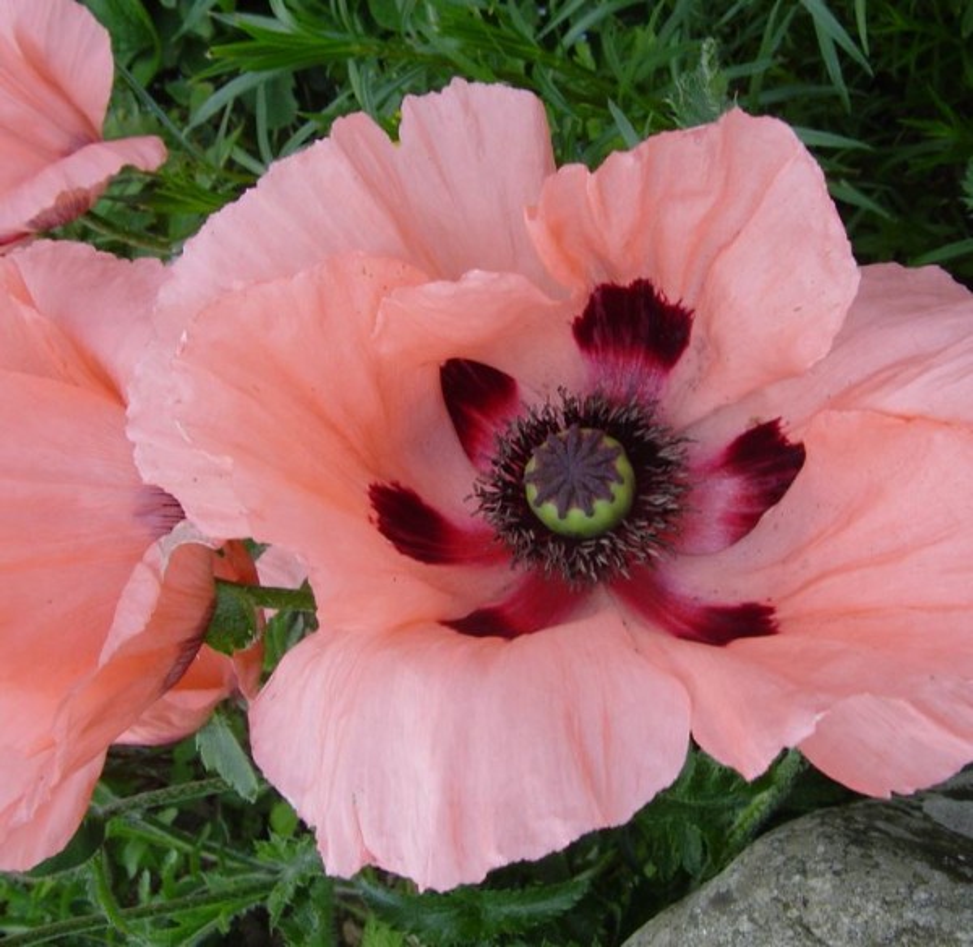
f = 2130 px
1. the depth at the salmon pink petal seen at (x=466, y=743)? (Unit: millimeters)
364 mm
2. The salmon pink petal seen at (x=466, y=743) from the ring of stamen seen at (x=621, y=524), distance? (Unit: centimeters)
9 cm
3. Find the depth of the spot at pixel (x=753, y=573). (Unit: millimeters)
420 mm
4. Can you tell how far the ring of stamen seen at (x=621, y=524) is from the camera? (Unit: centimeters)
44 cm
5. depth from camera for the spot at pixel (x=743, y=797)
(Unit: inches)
20 in
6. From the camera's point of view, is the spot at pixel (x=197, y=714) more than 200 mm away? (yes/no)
yes
